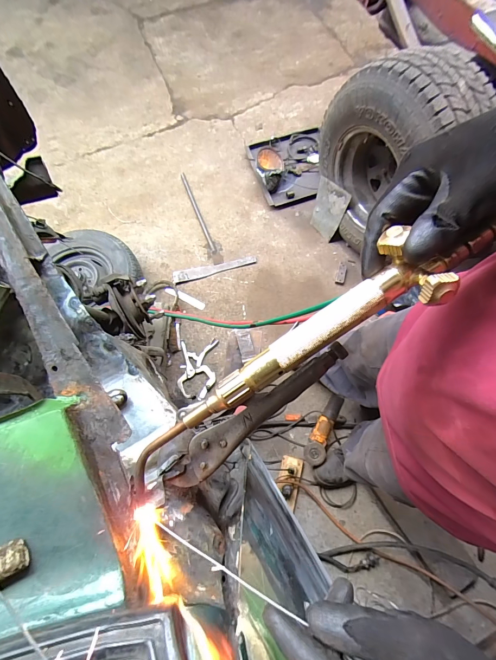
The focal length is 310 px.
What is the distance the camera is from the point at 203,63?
1978 mm

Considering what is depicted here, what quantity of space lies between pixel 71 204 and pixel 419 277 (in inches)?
73.97

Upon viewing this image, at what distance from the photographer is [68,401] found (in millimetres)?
328

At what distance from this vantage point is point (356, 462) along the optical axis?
717mm

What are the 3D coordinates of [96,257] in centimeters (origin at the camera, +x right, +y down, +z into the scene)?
(-68.4, -33.0, 141.6)

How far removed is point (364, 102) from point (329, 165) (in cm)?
33.4

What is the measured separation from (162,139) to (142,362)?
1754 mm

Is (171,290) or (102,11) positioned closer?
(171,290)

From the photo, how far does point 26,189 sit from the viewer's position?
0.959m

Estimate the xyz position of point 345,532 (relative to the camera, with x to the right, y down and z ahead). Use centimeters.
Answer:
(36.4, 75.9, 116.8)

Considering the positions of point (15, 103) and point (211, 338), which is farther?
point (211, 338)

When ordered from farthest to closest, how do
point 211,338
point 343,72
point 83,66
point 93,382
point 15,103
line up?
point 343,72 > point 83,66 > point 211,338 > point 15,103 > point 93,382

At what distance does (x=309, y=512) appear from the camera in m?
1.193

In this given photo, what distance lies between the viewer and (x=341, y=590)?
25.2cm

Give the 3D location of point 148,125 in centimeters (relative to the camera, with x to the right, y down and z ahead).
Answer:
(-57.9, -119.0, 181.8)

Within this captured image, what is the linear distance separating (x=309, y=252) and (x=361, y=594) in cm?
141.1

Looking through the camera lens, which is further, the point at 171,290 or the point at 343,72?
the point at 343,72

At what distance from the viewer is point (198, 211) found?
1670 mm

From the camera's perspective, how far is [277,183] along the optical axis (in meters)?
1.678

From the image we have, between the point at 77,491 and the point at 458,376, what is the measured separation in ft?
1.153

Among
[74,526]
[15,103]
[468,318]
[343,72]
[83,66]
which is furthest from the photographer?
[343,72]

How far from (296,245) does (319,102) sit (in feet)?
3.804

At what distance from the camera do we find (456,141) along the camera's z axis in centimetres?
22.2
